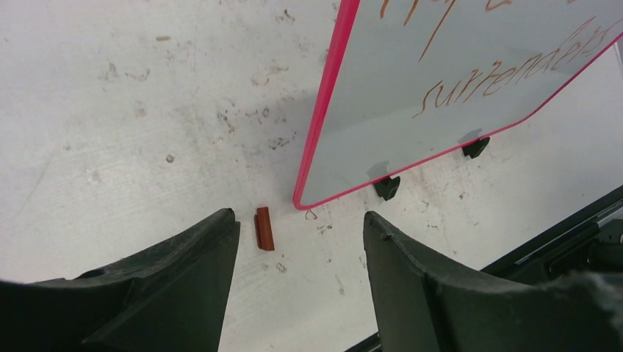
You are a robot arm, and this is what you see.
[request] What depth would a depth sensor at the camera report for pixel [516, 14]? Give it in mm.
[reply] about 190 mm
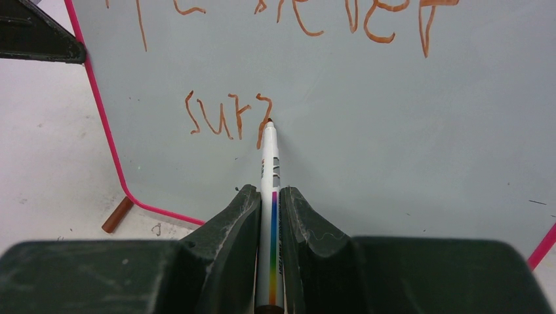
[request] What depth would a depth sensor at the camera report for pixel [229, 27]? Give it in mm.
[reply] about 178 mm
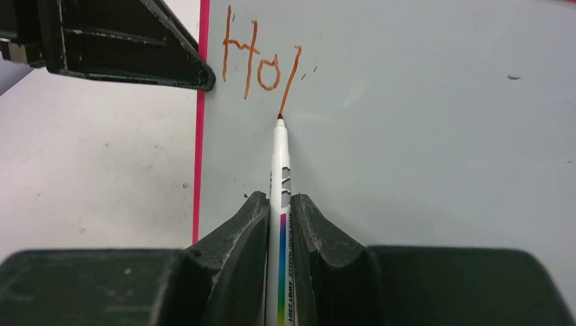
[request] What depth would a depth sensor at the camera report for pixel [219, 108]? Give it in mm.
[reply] about 200 mm
